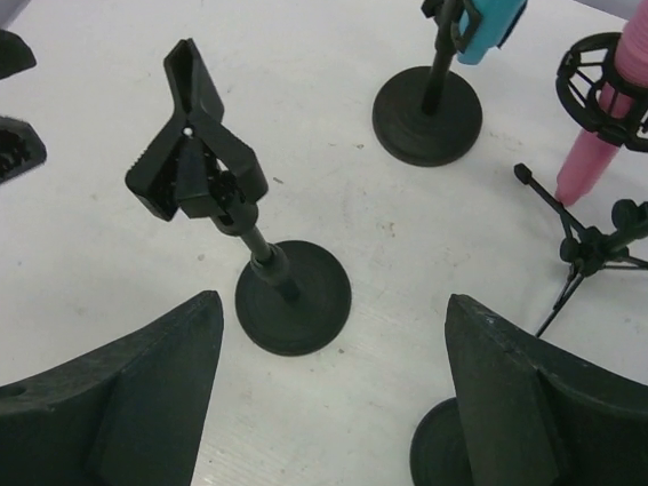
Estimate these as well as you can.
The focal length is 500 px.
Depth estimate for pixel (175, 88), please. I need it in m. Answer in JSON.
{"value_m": 0.207}
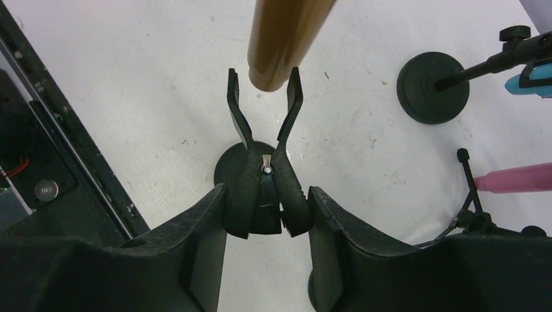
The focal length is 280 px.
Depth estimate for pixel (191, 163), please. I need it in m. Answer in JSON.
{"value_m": 0.418}
